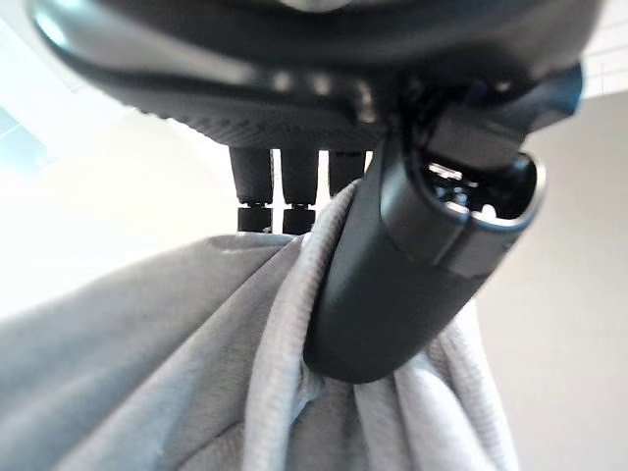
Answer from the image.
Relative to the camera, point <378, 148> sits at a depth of 5.6 cm.
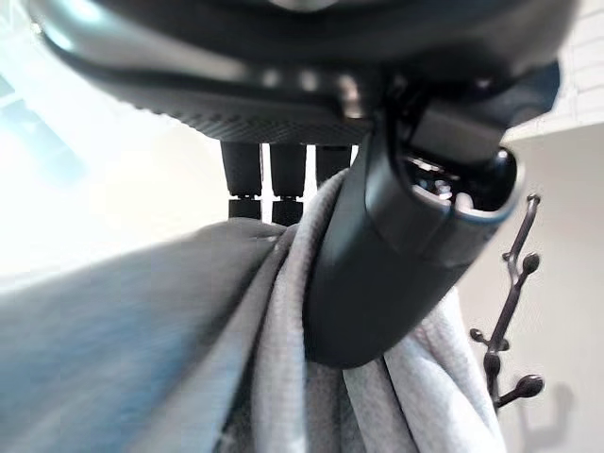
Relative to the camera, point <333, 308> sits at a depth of 6.6 cm.
